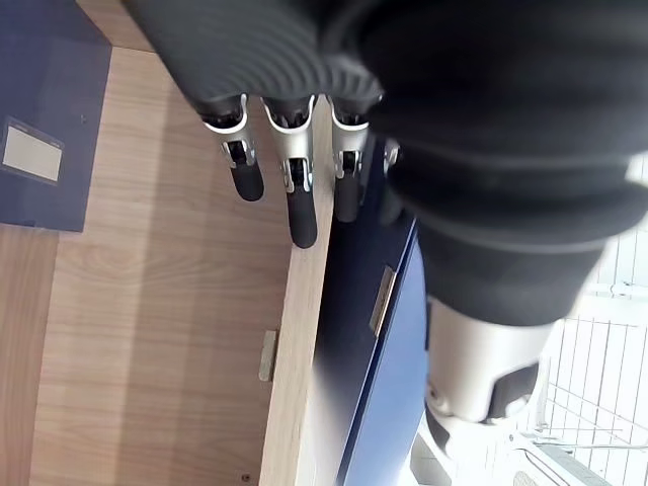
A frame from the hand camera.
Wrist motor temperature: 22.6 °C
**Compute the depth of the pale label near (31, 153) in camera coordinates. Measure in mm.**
~351 millimetres

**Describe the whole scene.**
A black and silver robot hand is seen close up at the top and right of the view. Behind it are light wood-grain surfaces and dark blue panels, one of which has a pale rectangle on it. On the right there is a white wire rack in a bright area.

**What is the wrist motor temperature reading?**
The wrist motor temperature reads 22.6 °C.

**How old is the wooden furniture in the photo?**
I can't tell how old it is from a photo.

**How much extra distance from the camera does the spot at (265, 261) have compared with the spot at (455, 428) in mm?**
~401 millimetres

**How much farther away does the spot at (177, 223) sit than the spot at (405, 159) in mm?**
~407 millimetres

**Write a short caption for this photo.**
A robot hand with black-tipped fingers reaches over a wooden cabinet with blue panels.

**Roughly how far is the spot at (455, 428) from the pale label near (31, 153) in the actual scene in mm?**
~493 millimetres

